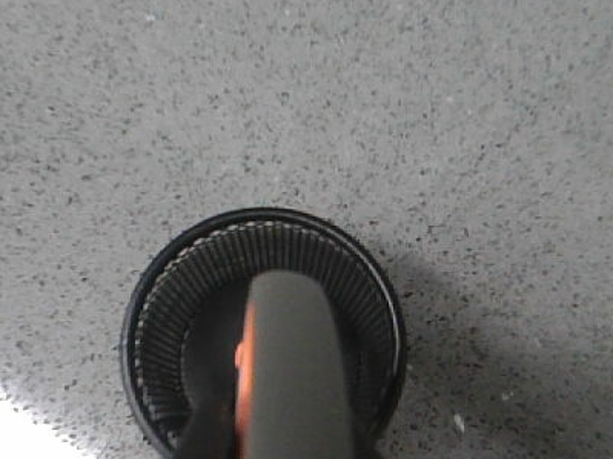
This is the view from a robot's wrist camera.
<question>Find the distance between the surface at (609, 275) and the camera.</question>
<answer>13.2 in</answer>
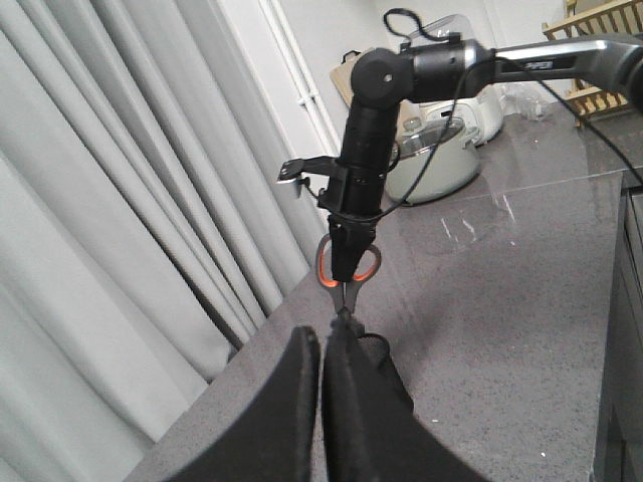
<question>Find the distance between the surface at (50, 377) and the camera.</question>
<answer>27.7 in</answer>
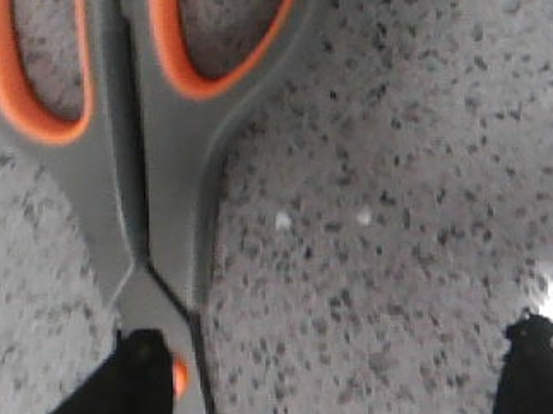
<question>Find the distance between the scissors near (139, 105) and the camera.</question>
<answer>6.8 in</answer>
